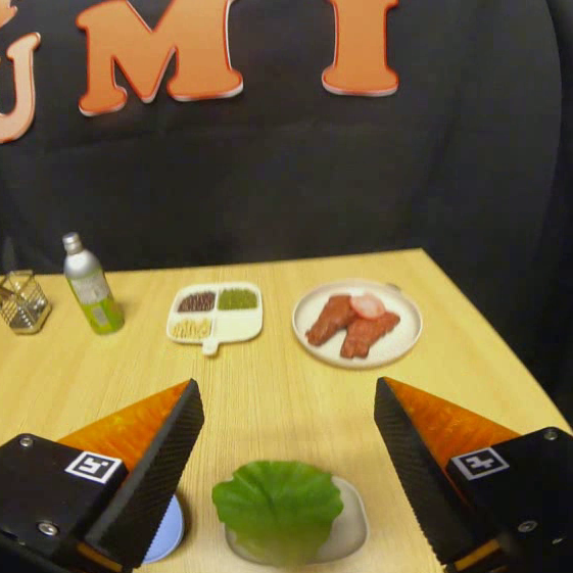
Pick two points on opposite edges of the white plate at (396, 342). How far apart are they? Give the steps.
True size ≈ 19.5 cm
Edges: (292, 323), (422, 323)
Apparent size = 422 − 292 = 130 px
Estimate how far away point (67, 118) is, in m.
0.56
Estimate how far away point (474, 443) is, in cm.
7.9
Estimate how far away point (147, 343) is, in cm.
47.7
